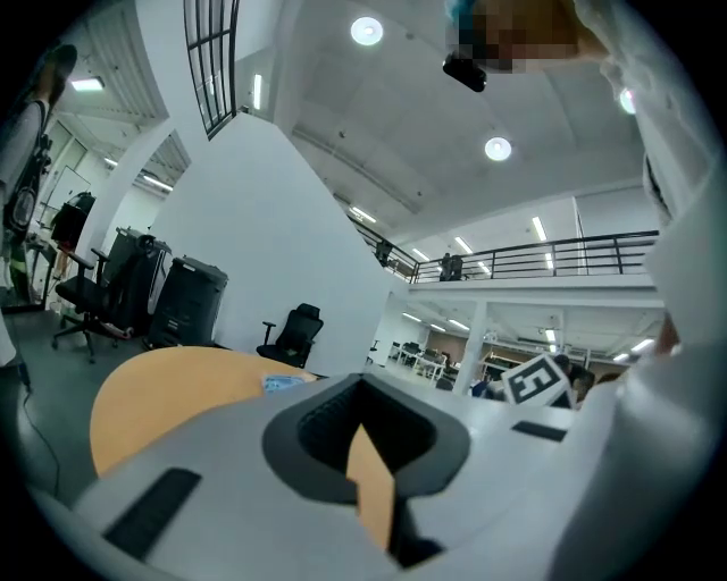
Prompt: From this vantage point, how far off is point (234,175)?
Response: Depth: 69.4in.

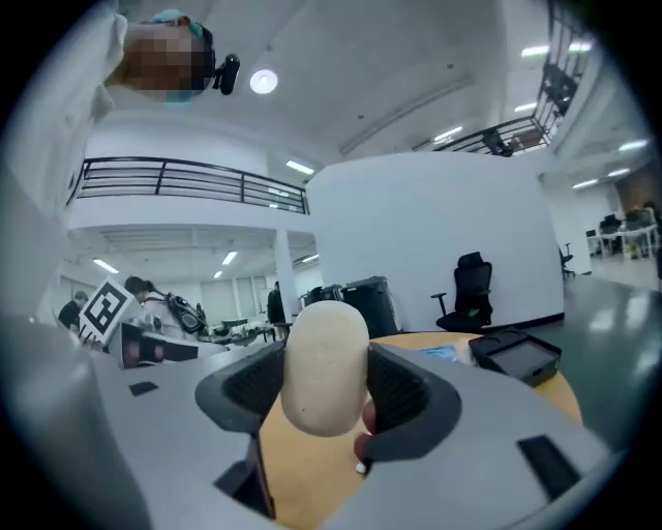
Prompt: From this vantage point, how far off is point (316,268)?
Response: Depth: 224.5in.

